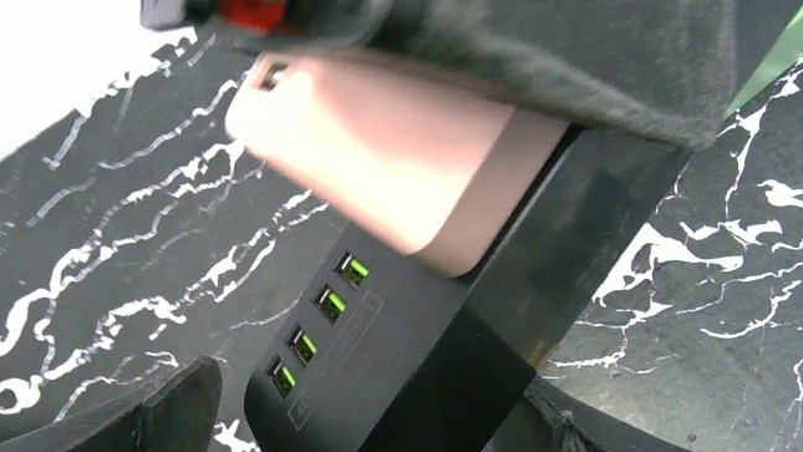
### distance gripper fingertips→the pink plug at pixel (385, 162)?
3 inches

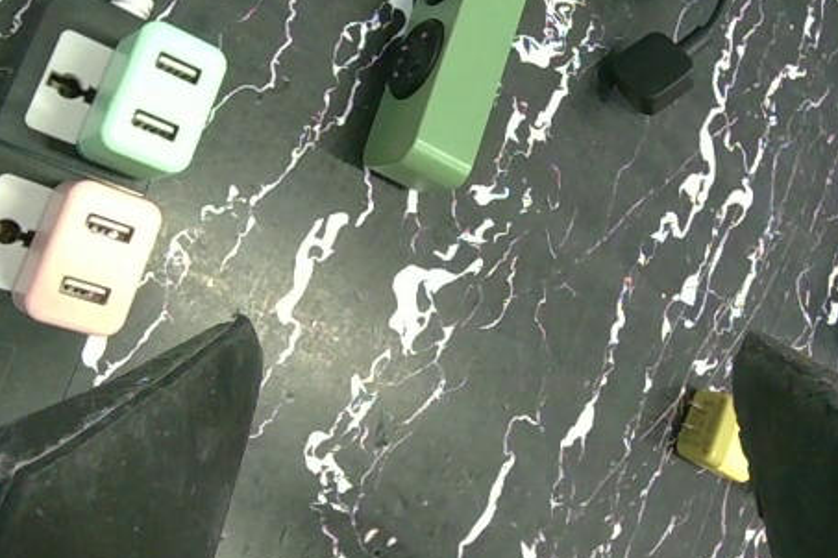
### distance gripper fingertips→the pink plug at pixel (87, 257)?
5 inches

